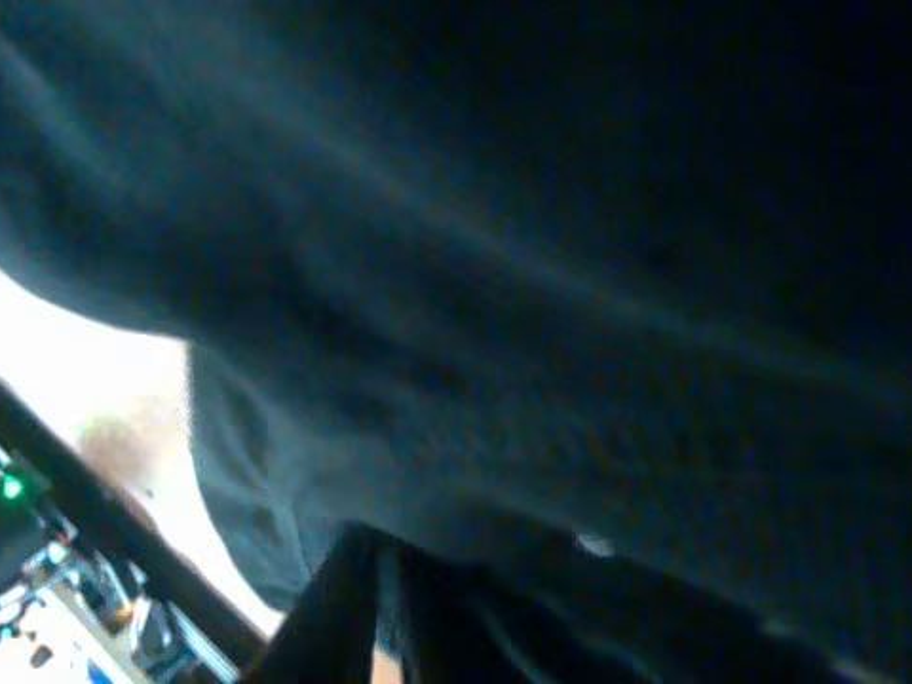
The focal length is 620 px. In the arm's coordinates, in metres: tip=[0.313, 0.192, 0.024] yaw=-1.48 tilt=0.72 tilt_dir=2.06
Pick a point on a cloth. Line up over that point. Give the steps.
Cloth: pixel (576, 152)
Spot straight below the gripper: (499, 436)
Gap right in the image ≈ 0.006 m
Gap up in the image ≈ 0.059 m
Image right, in the arm's axes = (cos(yaw), sin(yaw)) = (cos(-1.48), sin(-1.48)) = (0.091, -0.996)
Image up, in the arm's axes = (-sin(yaw), cos(yaw)) = (0.996, 0.091)
Move = gap right * image right + gap up * image up = 0.006 * (0.091, -0.996) + 0.059 * (0.996, 0.091) = (0.059, -0.001) m
New position = tip + move = (0.313, 0.192) + (0.059, -0.001) = (0.372, 0.191) m
Length of the move = sqrt(0.059^2 + (-0.001)^2) = 0.059 m
Already lined up (within 0.02 m)? 0.059 >= 0.02, so no
